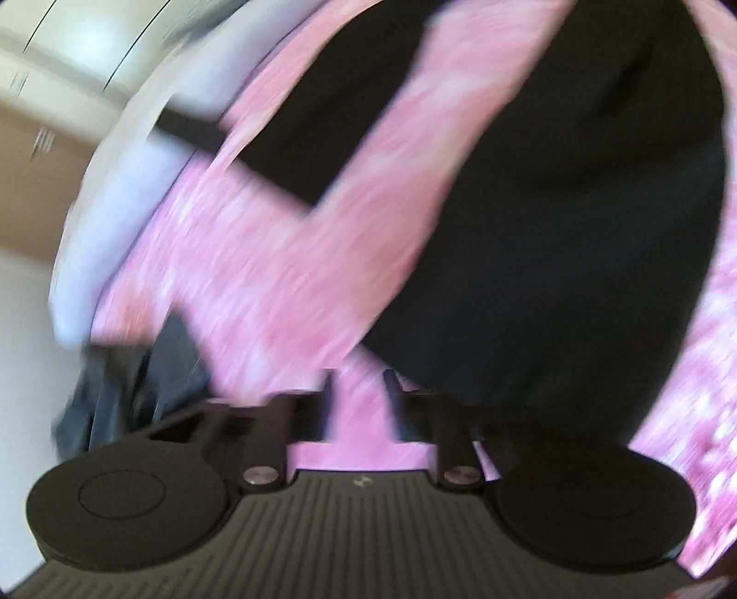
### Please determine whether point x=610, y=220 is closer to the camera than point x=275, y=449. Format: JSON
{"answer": false}

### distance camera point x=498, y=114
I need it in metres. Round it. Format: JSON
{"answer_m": 0.24}

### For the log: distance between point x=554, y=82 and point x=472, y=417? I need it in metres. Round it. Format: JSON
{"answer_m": 0.28}

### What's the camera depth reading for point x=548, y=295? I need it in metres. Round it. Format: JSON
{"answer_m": 0.20}

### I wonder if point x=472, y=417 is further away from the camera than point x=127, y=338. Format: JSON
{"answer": false}

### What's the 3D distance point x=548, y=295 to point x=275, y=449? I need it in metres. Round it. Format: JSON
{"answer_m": 0.19}

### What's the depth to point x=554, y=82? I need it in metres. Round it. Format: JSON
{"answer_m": 0.22}

